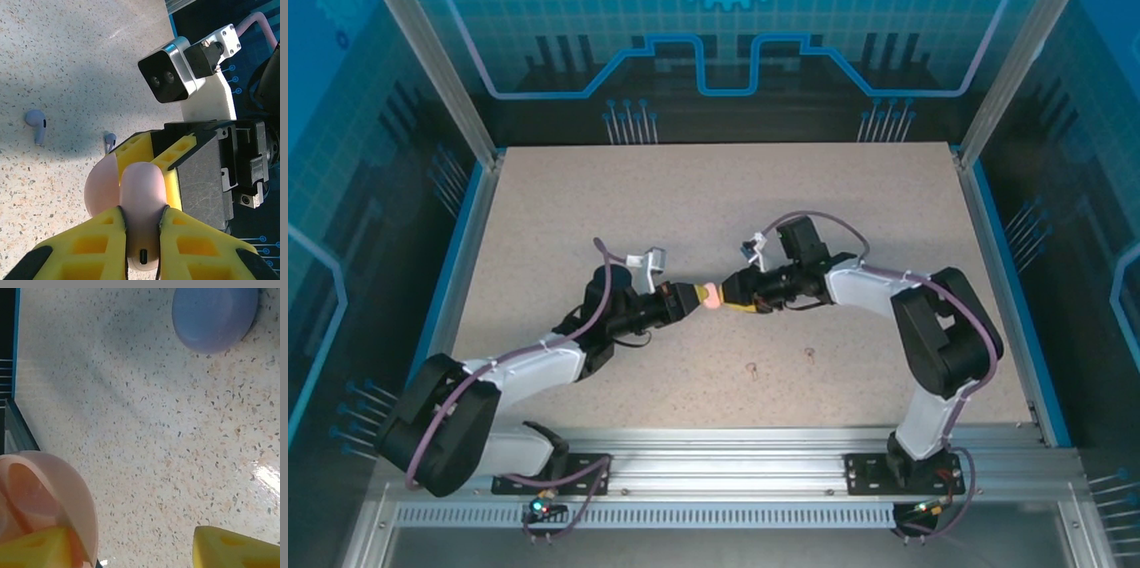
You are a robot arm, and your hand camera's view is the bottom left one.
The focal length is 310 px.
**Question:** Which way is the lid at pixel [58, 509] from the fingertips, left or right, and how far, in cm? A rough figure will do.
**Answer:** Probably 2 cm to the left.

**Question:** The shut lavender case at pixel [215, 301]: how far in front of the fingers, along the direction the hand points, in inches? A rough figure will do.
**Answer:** 4 in along the approach axis.

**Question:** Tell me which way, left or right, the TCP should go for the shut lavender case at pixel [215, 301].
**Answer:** That's right.

